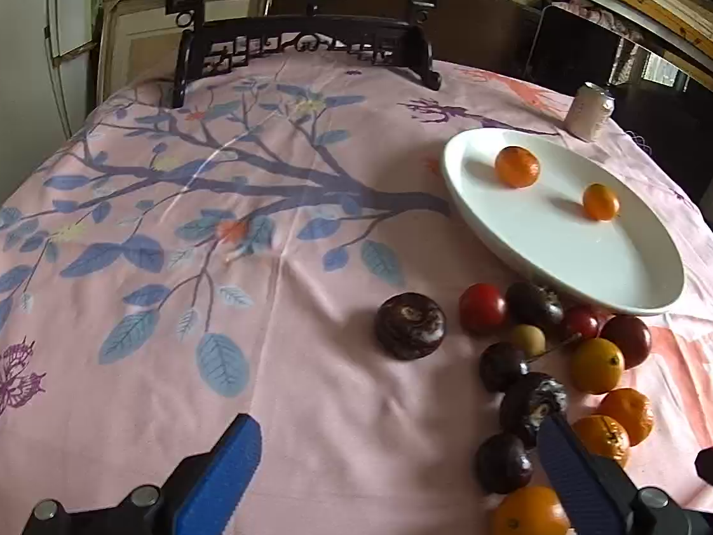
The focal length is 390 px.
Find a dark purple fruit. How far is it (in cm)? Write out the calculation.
Pixel: (410, 324)
Opposite edges: (381, 344), (439, 306)
Span in pixels = sqrt((439 - 381)^2 + (344 - 306)^2) = 69 px
Physical span: about 4.1 cm
Distance from the camera = focal length * physical span / span in pixels = 390 * 4.1 / 69 = 23.2 cm
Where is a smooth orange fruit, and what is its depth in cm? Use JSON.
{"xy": [530, 525], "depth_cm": 14.5}
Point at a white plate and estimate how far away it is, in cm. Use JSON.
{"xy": [621, 264], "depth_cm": 32.4}
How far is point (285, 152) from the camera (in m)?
0.337
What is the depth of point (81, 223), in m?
0.237
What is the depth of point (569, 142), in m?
0.501
